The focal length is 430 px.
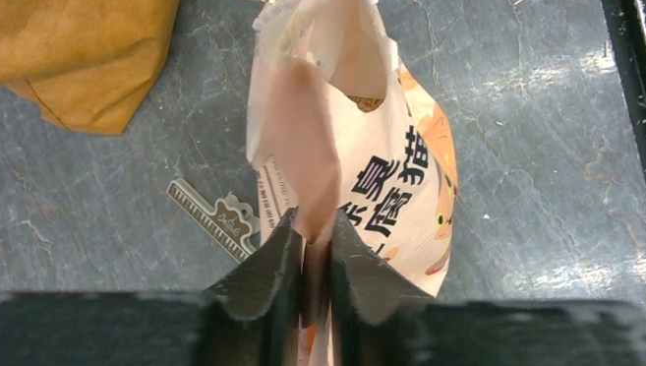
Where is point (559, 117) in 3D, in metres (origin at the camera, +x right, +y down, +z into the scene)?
(0.197, -0.054, 0.349)

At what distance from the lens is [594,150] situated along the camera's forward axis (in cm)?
34.4

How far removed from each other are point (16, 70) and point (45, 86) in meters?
0.085

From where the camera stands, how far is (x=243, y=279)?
3.37 inches

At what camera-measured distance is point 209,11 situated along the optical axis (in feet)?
1.367

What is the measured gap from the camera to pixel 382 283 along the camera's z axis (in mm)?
84

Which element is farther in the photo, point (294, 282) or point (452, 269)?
point (452, 269)

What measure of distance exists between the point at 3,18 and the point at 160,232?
22.7 centimetres

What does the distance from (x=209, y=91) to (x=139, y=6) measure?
0.109 m

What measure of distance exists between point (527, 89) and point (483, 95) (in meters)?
0.036

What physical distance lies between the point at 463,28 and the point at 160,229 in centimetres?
34.5

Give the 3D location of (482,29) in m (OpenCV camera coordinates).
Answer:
(0.138, -0.134, 0.362)

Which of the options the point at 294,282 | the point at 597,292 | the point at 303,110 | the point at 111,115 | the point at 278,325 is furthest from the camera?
the point at 111,115

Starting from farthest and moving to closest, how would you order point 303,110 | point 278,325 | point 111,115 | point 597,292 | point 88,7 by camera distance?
point 111,115 > point 597,292 > point 88,7 > point 303,110 > point 278,325

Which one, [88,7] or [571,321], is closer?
[571,321]

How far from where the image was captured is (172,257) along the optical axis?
16.74 inches

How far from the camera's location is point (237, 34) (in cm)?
41.0

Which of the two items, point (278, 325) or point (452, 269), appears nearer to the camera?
point (278, 325)

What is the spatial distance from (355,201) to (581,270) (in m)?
0.266

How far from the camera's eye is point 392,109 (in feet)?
0.605

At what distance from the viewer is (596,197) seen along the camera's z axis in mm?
344

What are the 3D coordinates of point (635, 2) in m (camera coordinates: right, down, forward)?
(0.253, -0.146, 0.336)

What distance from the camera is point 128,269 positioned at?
1.432 ft
